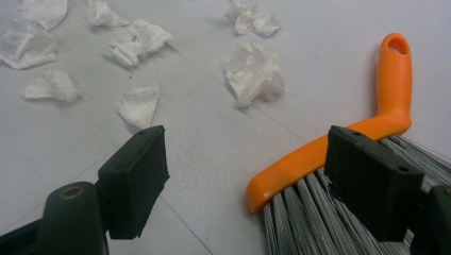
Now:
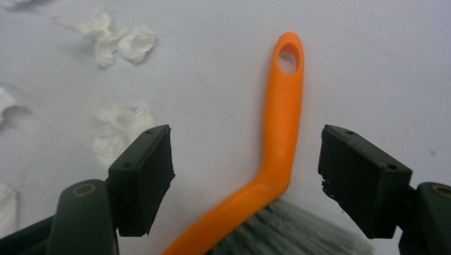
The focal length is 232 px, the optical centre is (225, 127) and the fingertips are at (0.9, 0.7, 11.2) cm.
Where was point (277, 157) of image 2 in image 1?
[397, 104]
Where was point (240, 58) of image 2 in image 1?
[350, 47]
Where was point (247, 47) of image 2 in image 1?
[356, 41]
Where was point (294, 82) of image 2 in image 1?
[404, 60]
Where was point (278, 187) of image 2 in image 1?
[403, 122]
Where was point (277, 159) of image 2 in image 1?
[398, 106]
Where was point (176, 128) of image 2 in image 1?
[295, 81]
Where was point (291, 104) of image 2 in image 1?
[404, 73]
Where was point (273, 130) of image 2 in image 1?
[390, 87]
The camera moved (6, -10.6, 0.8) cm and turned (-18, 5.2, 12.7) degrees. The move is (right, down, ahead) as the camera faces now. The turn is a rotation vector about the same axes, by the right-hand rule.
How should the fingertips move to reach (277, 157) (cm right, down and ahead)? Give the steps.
In image 1: (397, 104)
Lens distortion: small
With the camera's turn undone = (397, 104) rotated by (18, -5.2, -12.7) degrees = (365, -9)
Parallax in y = -9 - 157 = -166 px
Pixels from centre = -9 - 127 = -136 px
Depth = (focal length · move down - pixels from centre · move ahead) / parallax = (232 · (-10.6) - (-136) · 0.8) / (-166) = (-2459.2 - (-108.8)) / (-166) = -2350.4 / (-166) = 14.2 cm
Right of the camera = (x - centre x) · depth / focal length = (277 - 225) · 14.2 / 232 = 3.2 cm
Down from the camera = (y - centre y) · depth / focal length = (157 - 127) · 14.2 / 232 = 1.8 cm
Offset = (right, down, depth) - fingertips = (3.2, 1.8, 14.2) - (0.9, 0.7, 11.2) = (2.3, 1.1, 3.0) cm
Would closing now pinch that exact spot? no
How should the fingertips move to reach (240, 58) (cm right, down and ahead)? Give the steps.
In image 1: (350, 47)
Lens distortion: small
With the camera's turn undone = (350, 47) rotated by (18, -5.2, -12.7) degrees = (314, -71)
Parallax in y = -71 - 58 = -129 px
Pixels from centre = -71 - 127 = -198 px
Depth = (focal length · move down - pixels from centre · move ahead) / parallax = (232 · (-10.6) - (-198) · 0.8) / (-129) = (-2459.2 - (-158.4)) / (-129) = -2300.8 / (-129) = 17.8 cm
Right of the camera = (x - centre x) · depth / focal length = (240 - 225) · 17.8 / 232 = 1.2 cm
Down from the camera = (y - centre y) · depth / focal length = (58 - 127) · 17.8 / 232 = -5.3 cm
Offset = (right, down, depth) - fingertips = (1.2, -5.3, 17.8) - (0.9, 0.7, 11.2) = (0.3, -6.0, 6.6) cm
Would closing now pinch that exact spot? no
